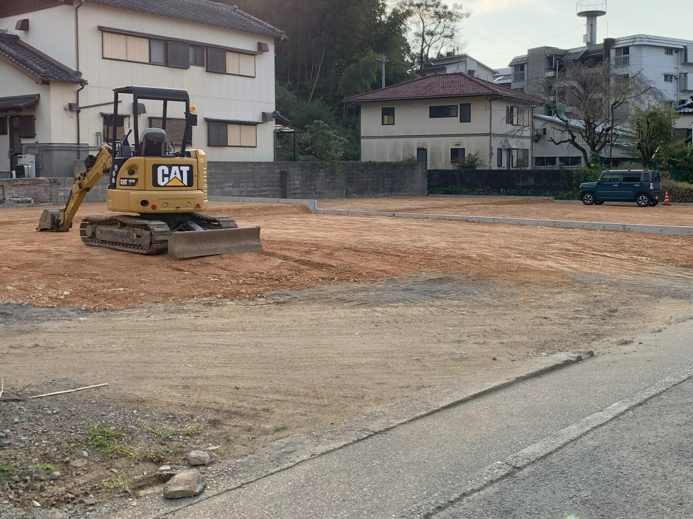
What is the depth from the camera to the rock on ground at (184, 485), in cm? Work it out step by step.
Edges: (164, 489), (205, 484)
Physical size across the view ≈ 21.9 cm
Apparent size = √((205 − 164)² + (489 − 484)²) = 41 px
Focal length ≈ 740 px
Distance from the camera = focal length × physical size ÷ apparent size = 740 × 21.9 ÷ 41 = 395.3 cm
